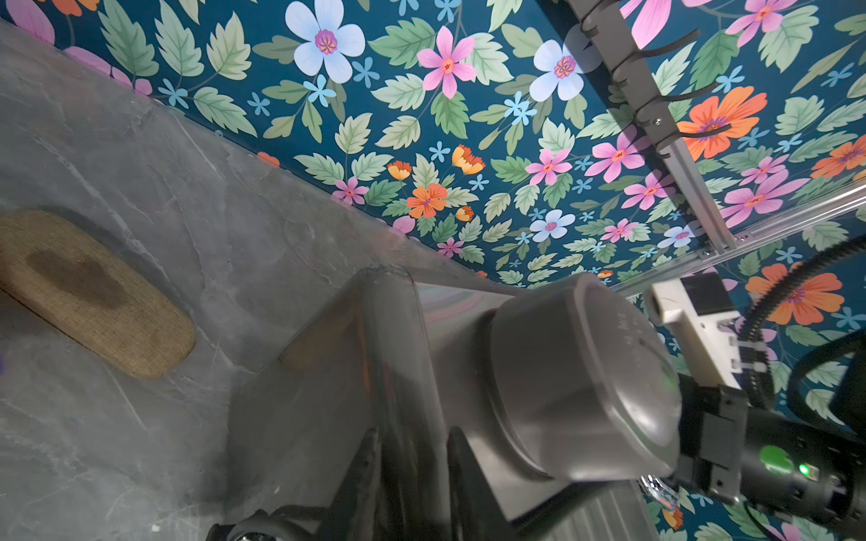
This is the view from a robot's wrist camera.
If the hand keeps moving straight where it points, how far until the fingertips are level with the black machine at column 762, row 460, in inches? A rough figure will do. Answer in a sentence.
Answer: The gripper's remaining advance to be level with the black machine at column 762, row 460 is 2 inches.
How far apart sideways are the gripper tips and the wooden block, and in what direction, in inches? A rough figure will do. Answer in a sentence.
Answer: The left/right displacement of the wooden block relative to the tool tip is 10 inches left.
How far in front of the end effector tip, along its axis, is the wooden block, in inches? A rough figure will do. Answer in a sentence.
Answer: The remaining forward travel before the fingers are even with the wooden block is 5 inches.
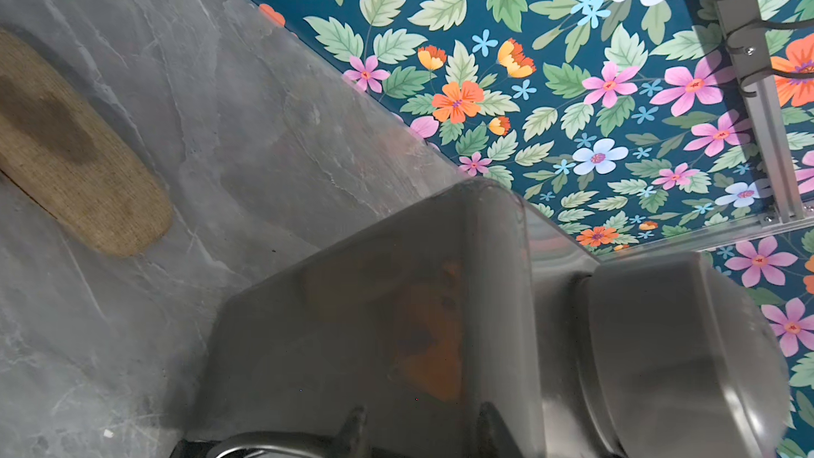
If the hand keeps moving straight where it points, how far until the fingertips are level with the wooden block at column 17, row 111, in inches? A rough figure will do. Answer in a sentence.
Answer: The gripper's remaining advance to be level with the wooden block at column 17, row 111 is 6 inches.
How far apart sideways are the gripper tips and the wooden block at column 17, row 111, and in what direction, in inches? A rough figure will do. Answer in a sentence.
Answer: The left/right displacement of the wooden block at column 17, row 111 relative to the tool tip is 10 inches left.
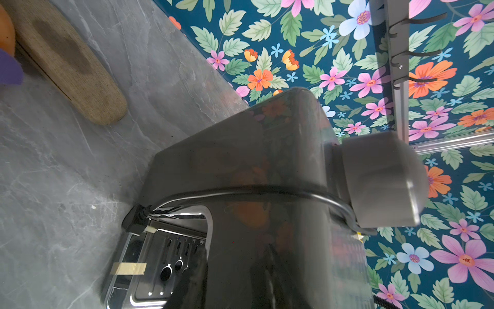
If the hand keeps moving straight where it points, how far until the fingertips are level with the wooden block at column 54, row 46, in inches? A rough figure will do. Answer in a sentence.
Answer: The gripper's remaining advance to be level with the wooden block at column 54, row 46 is 7 inches.
How far apart sideways are the gripper tips and the wooden block at column 54, row 46, and in what direction, in inches? A rough figure will do. Answer in a sentence.
Answer: The left/right displacement of the wooden block at column 54, row 46 relative to the tool tip is 9 inches left.
